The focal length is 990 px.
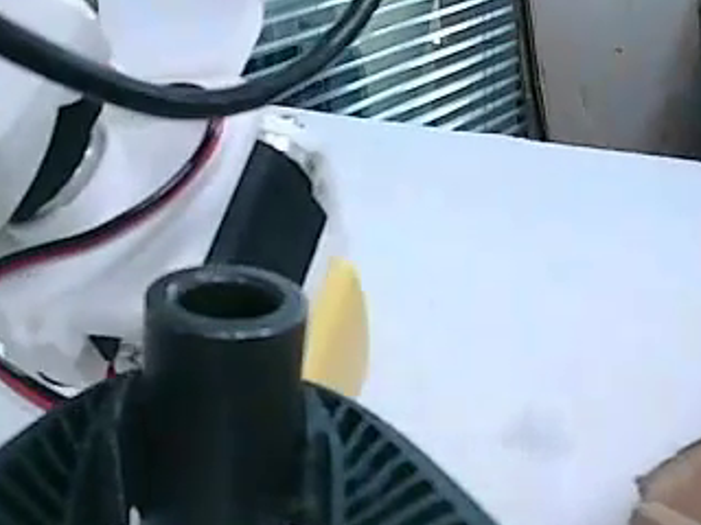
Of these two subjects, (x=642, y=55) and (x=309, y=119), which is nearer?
(x=309, y=119)

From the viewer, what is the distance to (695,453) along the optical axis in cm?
19.2

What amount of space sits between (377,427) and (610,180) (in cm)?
34.4

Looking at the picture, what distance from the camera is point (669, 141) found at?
122.6cm

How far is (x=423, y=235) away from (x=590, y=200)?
74 mm

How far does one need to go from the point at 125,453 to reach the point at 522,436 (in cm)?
17.4

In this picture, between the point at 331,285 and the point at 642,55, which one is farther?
the point at 642,55

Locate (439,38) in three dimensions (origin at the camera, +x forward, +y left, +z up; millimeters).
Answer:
(938, -82, 210)

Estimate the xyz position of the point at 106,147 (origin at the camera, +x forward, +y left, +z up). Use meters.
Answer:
(0.176, 0.044, 0.021)

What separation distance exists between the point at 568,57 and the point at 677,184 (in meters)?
0.619

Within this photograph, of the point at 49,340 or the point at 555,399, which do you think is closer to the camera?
the point at 49,340

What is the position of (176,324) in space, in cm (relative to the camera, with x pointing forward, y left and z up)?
(10.7, 1.9, -0.7)

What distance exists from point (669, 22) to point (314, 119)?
74.1 centimetres

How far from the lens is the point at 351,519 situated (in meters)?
0.101

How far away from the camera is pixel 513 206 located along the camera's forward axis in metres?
0.418

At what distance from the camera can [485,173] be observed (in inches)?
18.02

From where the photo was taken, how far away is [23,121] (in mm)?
154

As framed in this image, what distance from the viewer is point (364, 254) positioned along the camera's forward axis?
0.384 meters

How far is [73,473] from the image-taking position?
103 mm

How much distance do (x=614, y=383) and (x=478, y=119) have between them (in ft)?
2.356

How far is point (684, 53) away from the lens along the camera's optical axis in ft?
3.965

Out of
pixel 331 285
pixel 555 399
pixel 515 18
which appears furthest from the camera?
pixel 515 18

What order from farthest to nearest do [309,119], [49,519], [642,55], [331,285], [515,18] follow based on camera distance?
1. [642,55]
2. [515,18]
3. [309,119]
4. [331,285]
5. [49,519]
